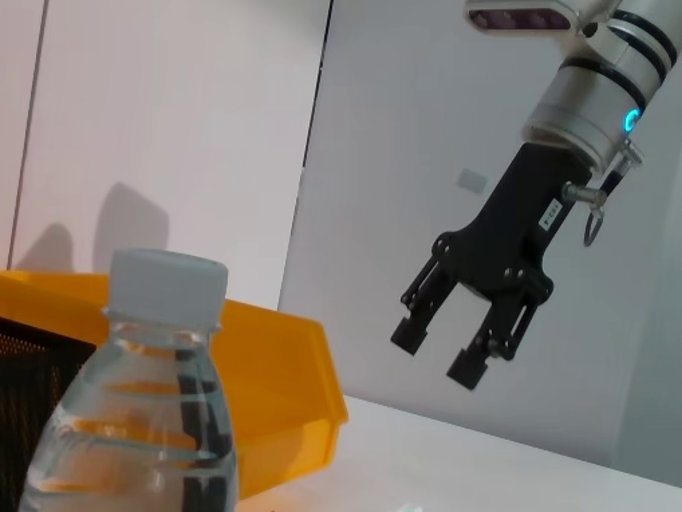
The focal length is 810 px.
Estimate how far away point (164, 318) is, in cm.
22.0
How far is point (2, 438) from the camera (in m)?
0.377
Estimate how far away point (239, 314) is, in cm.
59.4
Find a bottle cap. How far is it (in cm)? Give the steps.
Position in the image: (160, 287)
Opposite edges: (110, 281), (224, 297)
Size in the image = sqrt((224 - 110)^2 + (297 - 281)^2) = 115 px
True size ≈ 3.0 cm
Depth = focal length * true size / size in the image = 810 * 3.0 / 115 = 21.1 cm
